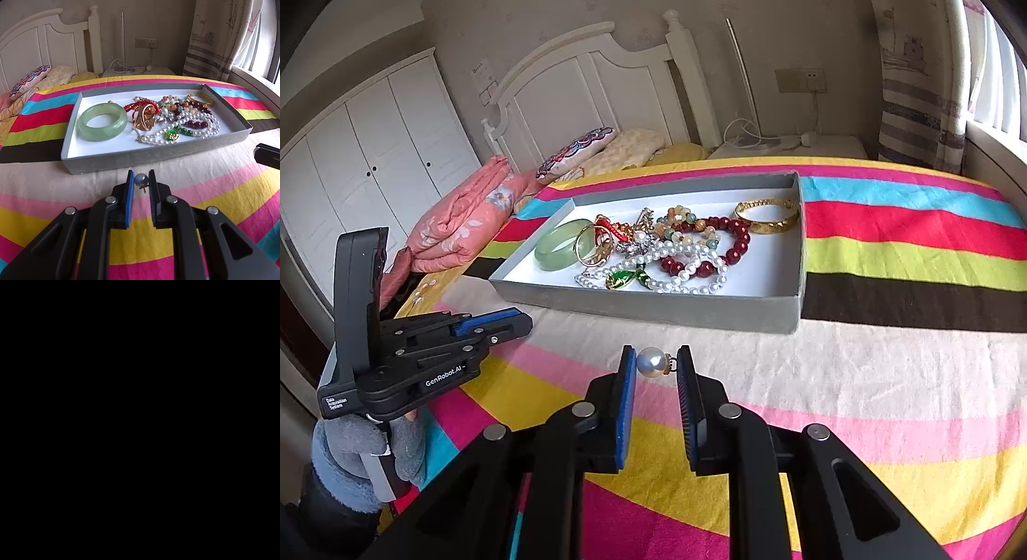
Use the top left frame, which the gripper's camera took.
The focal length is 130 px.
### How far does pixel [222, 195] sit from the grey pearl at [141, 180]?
102mm

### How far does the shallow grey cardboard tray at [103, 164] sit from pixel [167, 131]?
103mm

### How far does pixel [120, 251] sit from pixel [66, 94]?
358mm

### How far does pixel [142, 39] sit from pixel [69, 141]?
1005mm

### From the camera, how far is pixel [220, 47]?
523mm

